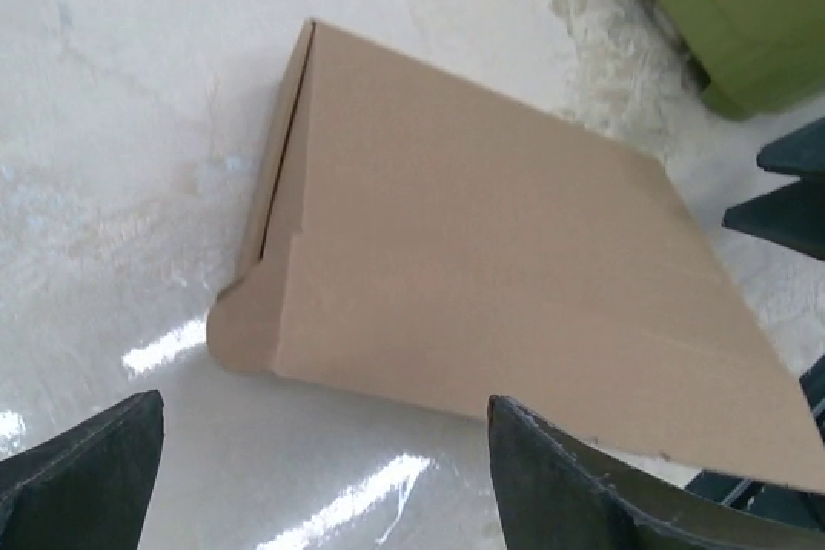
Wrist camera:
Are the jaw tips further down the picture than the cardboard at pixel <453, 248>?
yes

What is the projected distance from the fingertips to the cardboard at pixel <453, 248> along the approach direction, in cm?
11.2

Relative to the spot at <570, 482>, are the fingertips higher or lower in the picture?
higher

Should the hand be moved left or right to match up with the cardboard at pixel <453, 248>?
right

